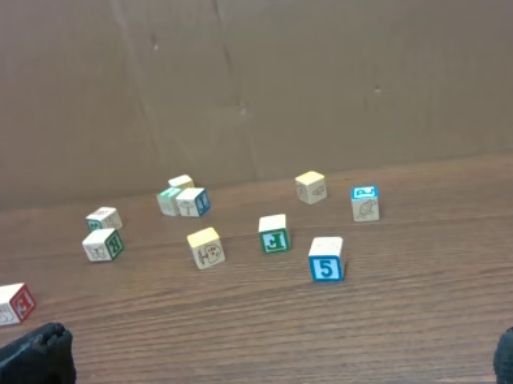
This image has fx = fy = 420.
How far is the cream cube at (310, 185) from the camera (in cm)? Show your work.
Actual span ≈ 4.1 cm
Edges: (308, 172), (314, 202)
Span in pixels = √((314 − 308)² + (202 − 172)²) = 31 px
Depth = focal length × actual span ÷ span in pixels = 420 × 4.1 ÷ 31 = 55.5 cm
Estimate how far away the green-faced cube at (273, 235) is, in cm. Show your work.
Actual span ≈ 3.8 cm
Edges: (271, 217), (276, 251)
Span in pixels = √((276 − 271)² + (251 − 217)²) = 34 px
Depth = focal length × actual span ÷ span in pixels = 420 × 3.8 ÷ 34 = 46.9 cm
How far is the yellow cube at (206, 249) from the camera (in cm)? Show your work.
Actual span ≈ 4.0 cm
Edges: (200, 230), (212, 265)
Span in pixels = √((212 − 200)² + (265 − 230)²) = 37 px
Depth = focal length × actual span ÷ span in pixels = 420 × 4.0 ÷ 37 = 45.4 cm
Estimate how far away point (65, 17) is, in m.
0.579
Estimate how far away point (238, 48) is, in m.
0.566
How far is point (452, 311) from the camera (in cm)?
34.0
